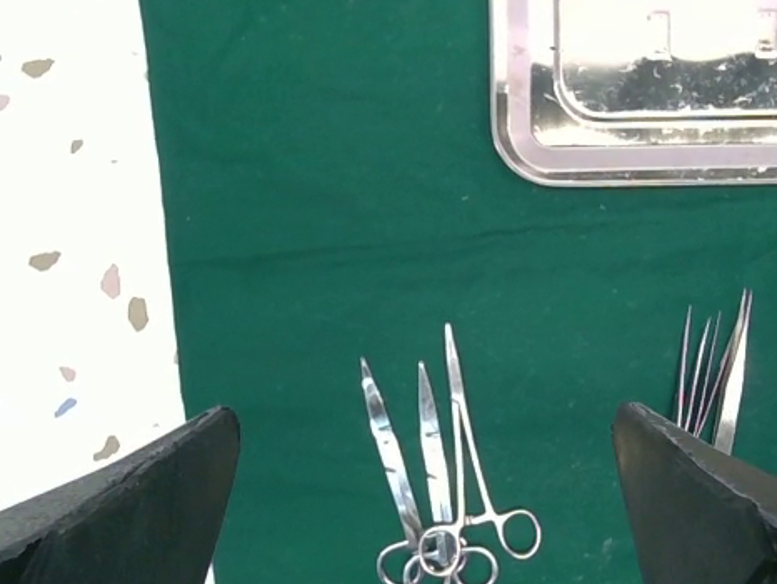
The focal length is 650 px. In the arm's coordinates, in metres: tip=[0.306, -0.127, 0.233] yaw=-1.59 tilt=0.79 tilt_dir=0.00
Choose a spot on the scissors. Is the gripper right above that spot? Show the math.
Scissors: pixel (449, 533)
Going straight down, the gripper lands at: (450, 328)
Error right in the picture ≈ 0.000 m
Error up in the picture ≈ -0.118 m
Picture right, in the arm's axes = (cos(yaw), sin(yaw)) = (cos(-1.59), sin(-1.59)) = (-0.019, -1.000)
Picture up, in the arm's axes = (-sin(yaw), cos(yaw)) = (1.000, -0.019)
Move = error right · picture right + error up · picture up = 0.000 · (-0.019, -1.000) + (-0.118) · (1.000, -0.019) = (-0.118, 0.002) m
New position = tip + move = (0.306, -0.127) + (-0.118, 0.002) = (0.188, -0.125) m
Distance to move = √((-0.118)² + 0.002²) = 0.118 m
Lined up (within 0.02 m)? 0.118 ≥ 0.02, so no
